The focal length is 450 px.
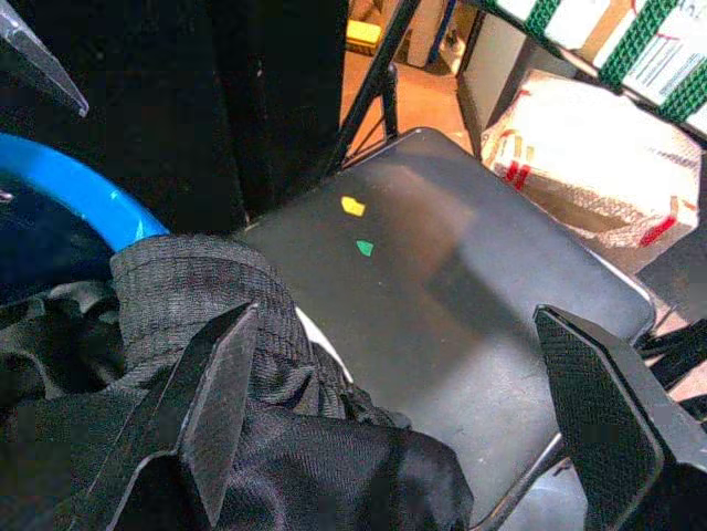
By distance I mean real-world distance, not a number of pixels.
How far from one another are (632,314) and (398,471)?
399 millimetres

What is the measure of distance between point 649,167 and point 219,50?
2.222 feet

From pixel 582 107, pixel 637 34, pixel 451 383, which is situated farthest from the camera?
pixel 582 107

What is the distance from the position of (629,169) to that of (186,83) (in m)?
0.671

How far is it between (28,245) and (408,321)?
1.009 ft

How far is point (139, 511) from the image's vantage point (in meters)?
0.063

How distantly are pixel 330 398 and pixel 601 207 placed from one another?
757 mm

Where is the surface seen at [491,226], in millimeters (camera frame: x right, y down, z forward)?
(151, -34, 494)

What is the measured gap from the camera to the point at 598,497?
0.262 ft

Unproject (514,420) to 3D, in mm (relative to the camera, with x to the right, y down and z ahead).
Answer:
(138, 141, 384)

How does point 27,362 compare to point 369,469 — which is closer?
point 369,469

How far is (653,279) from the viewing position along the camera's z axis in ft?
2.788

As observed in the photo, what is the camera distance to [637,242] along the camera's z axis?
774 millimetres

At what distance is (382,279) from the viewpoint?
1.497ft

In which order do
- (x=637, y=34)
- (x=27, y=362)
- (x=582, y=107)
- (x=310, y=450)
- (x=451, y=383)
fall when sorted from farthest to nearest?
(x=582, y=107)
(x=451, y=383)
(x=637, y=34)
(x=27, y=362)
(x=310, y=450)

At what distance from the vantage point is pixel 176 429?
0.070m

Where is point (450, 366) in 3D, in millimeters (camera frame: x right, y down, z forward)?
(88, 101, 410)

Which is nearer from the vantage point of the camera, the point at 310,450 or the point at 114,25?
the point at 310,450

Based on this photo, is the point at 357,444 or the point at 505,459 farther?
the point at 505,459

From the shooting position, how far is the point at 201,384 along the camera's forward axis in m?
0.078

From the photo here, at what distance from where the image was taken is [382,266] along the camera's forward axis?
1.521ft

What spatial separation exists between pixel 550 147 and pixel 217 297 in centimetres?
74.4

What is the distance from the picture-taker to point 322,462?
0.411 ft
